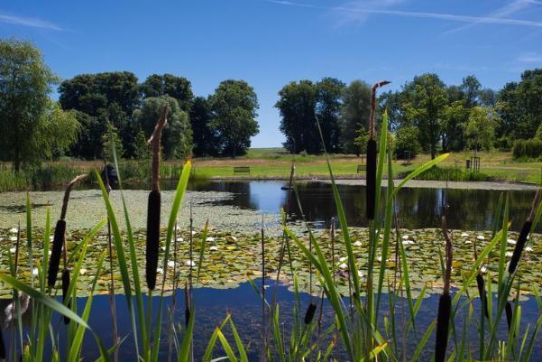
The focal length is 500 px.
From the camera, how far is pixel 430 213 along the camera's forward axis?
1388 centimetres

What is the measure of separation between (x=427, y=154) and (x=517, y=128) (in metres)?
20.9

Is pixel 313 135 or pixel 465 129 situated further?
pixel 313 135

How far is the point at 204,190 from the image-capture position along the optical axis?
78.1 ft

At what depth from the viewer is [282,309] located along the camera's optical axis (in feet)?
17.3

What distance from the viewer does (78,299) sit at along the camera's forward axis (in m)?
5.34

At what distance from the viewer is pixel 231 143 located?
6628cm

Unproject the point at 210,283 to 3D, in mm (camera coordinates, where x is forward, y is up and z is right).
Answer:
(5826, -1211, -713)

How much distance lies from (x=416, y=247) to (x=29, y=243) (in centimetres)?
759

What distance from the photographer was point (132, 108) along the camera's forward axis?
212ft

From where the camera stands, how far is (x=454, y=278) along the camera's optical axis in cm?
560

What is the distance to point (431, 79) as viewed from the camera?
3696 cm

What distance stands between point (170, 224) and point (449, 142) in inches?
2156

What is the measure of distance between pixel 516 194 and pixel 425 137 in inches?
642

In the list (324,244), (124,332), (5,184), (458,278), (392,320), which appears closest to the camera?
(392,320)

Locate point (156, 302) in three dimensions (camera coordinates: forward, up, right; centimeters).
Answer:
(501, -123, -116)

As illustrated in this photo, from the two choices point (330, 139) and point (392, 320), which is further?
point (330, 139)

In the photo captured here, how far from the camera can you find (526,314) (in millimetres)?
4918

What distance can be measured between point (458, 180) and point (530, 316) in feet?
78.0

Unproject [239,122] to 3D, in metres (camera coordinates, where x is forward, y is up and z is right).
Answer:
(63.01, 7.46, -4.03)

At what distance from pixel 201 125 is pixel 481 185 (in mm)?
47463

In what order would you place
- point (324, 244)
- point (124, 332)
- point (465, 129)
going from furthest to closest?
point (465, 129) > point (324, 244) > point (124, 332)

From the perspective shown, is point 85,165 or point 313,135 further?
point 313,135
